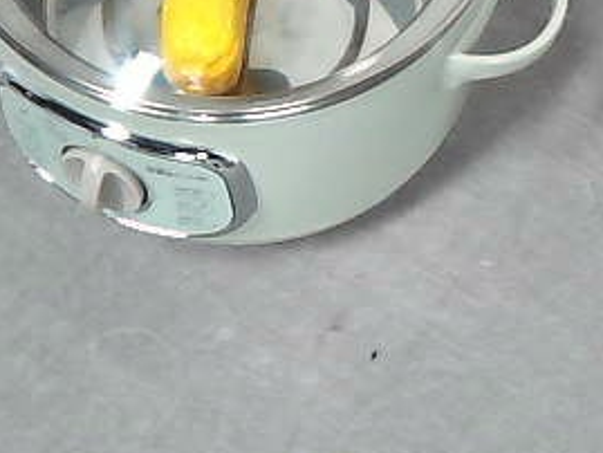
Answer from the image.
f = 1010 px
Input: What's the z-distance of pixel (144,442) from the camera (m)?
Output: 0.474
Input: how far away is pixel (568,37) from the camera in this shot
Report lengths in m.
Output: 0.569
Input: Using depth, how far is pixel (512,1) from pixel (303,23) (m)?
Output: 0.122
Input: Depth to pixel (601,30), please. Report lengths in m.
Output: 0.571
Input: How far does the camera sit from pixel (303,23) (m)?
Output: 0.544
Input: Pixel (512,1) is how far from the camera (m)?
Output: 0.577
Input: How far away from the viewer does pixel (122,1) sit (m)?
Output: 0.531
